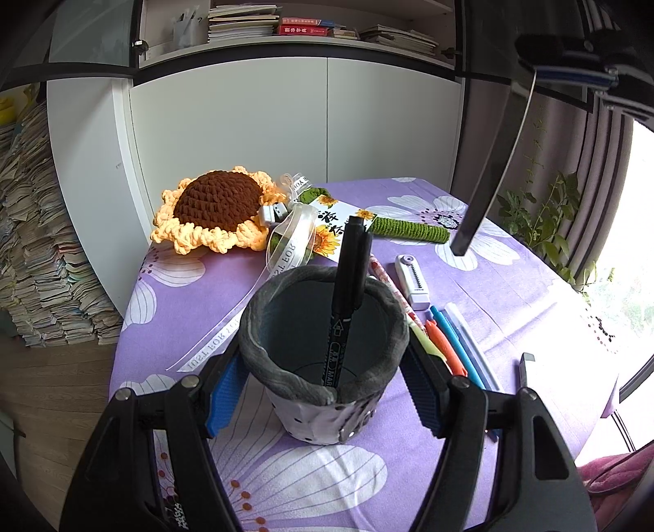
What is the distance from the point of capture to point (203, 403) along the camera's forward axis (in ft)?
0.22

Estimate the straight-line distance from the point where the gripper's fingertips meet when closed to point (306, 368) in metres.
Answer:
0.04

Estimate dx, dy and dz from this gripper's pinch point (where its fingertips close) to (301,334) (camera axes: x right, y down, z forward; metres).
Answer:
(-0.015, 0.002, 0.004)

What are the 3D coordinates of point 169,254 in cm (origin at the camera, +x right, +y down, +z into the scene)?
(-22.9, -1.9, 30.9)

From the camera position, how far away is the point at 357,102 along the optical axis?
1.983ft

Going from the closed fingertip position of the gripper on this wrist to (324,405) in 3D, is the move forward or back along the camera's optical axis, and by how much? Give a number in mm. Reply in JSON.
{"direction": "back", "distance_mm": 56}

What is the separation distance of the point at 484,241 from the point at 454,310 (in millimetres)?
188

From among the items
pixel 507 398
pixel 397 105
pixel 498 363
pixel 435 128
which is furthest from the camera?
pixel 435 128

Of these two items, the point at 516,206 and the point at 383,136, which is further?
the point at 383,136

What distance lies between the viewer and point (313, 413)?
0.08m

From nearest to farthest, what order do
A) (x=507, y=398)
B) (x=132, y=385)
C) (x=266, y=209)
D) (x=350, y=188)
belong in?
(x=507, y=398) < (x=132, y=385) < (x=266, y=209) < (x=350, y=188)

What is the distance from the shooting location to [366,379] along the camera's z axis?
0.08 m

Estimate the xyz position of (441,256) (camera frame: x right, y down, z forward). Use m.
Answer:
(0.152, -0.015, 0.313)

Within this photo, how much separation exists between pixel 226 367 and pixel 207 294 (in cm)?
19.3

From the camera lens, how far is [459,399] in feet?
0.21

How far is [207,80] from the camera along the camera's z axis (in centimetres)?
43.1

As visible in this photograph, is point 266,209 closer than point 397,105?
Yes

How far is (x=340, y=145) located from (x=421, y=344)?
2.283ft

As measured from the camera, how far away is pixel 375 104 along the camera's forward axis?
62.4 centimetres

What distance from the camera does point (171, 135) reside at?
47.9 centimetres

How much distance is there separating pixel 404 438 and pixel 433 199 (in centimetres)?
44.5

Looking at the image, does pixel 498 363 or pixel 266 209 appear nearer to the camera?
pixel 498 363

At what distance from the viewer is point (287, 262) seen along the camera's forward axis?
25.5 cm

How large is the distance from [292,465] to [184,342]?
0.15 m

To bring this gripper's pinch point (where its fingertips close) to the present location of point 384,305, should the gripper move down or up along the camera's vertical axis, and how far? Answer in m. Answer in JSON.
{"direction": "up", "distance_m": 0.018}

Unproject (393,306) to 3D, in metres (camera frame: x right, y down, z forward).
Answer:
(0.028, 0.017, 0.106)

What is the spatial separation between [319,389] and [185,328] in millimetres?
193
